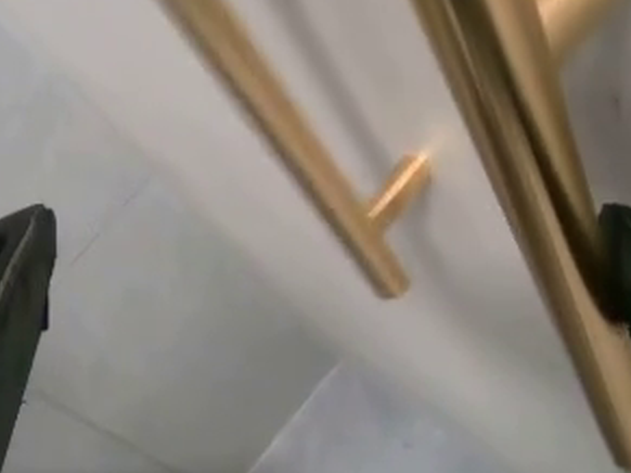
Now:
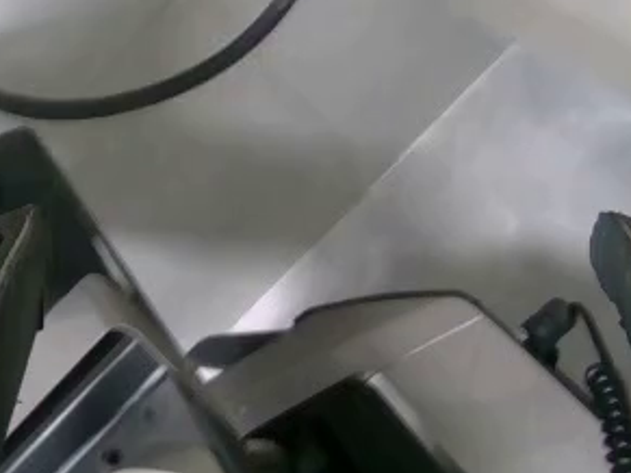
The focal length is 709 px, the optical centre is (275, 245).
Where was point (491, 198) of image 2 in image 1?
out of view
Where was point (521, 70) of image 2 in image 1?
[363, 377]
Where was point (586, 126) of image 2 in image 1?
[431, 447]
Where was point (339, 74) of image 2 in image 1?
[169, 411]
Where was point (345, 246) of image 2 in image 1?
out of view
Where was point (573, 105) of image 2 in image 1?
[416, 421]
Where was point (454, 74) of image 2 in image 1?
[297, 384]
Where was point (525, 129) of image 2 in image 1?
[372, 445]
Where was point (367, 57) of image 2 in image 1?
[198, 390]
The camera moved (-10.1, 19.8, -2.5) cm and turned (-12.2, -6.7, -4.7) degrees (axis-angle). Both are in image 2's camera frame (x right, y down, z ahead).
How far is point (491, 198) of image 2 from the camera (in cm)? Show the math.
Match in image 1: out of view, so can't triangulate
Depth by eye ~ 81.8 cm
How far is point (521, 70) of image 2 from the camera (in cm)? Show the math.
Match in image 1: (363, 377)
Lens distortion: small
With the camera's turn undone = (363, 377) rotated by (12.2, 6.7, 4.7) degrees = (442, 236)
Shift in y = 236 - 70 = 166 px
Pixels from centre = 236 - 245 = -9 px
Depth = (focal length * move down - pixels from centre * move ahead) / shift = (709 * 19.8 - (-9) * (-2.5)) / 166 = (14038.2 - 22.5) / 166 = 14015.7 / 166 = 84.4 cm
